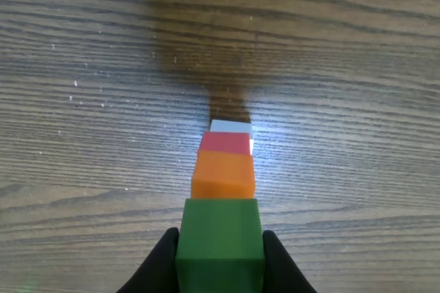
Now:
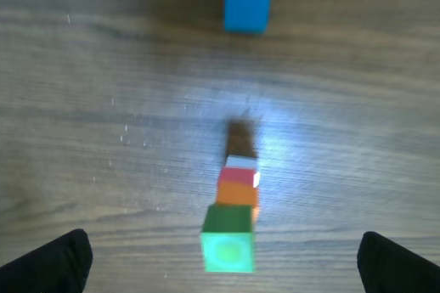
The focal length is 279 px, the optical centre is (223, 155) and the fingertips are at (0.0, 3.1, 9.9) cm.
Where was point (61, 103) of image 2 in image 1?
out of view
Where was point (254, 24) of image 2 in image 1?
out of view
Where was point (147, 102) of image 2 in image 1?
[101, 46]
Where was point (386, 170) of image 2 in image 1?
[412, 134]
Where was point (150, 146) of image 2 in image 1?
[111, 107]
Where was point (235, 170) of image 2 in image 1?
[224, 134]
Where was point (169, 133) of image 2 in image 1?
[135, 89]
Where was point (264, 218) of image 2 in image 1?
[260, 196]
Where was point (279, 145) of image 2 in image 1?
[281, 103]
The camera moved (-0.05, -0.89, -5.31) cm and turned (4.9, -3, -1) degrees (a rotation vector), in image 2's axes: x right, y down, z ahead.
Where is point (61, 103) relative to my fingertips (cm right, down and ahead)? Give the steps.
Match in image 1: out of view, so can't triangulate
Depth by eye ≈ 23.2 cm
Right of the camera = (x - centre x) * depth / focal length = (61 - 223) * 23.2 / 279 = -13.5 cm
Down from the camera = (y - centre y) * depth / focal length = (103 - 155) * 23.2 / 279 = -4.3 cm
Offset = (right, down, depth) - fingertips = (-13.5, -4.3, 23.2) - (0.0, 3.1, 9.9) = (-13.5, -7.4, 13.3) cm
Between the fingers? no
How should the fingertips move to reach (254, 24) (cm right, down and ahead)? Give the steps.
Match in image 1: out of view, so can't triangulate
Depth by eye ≈ 17.3 cm
Right of the camera = (x - centre x) * depth / focal length = (254 - 223) * 17.3 / 279 = 1.9 cm
Down from the camera = (y - centre y) * depth / focal length = (24 - 155) * 17.3 / 279 = -8.1 cm
Offset = (right, down, depth) - fingertips = (1.9, -8.1, 17.3) - (0.0, 3.1, 9.9) = (1.9, -11.2, 7.4) cm
Between the fingers? no
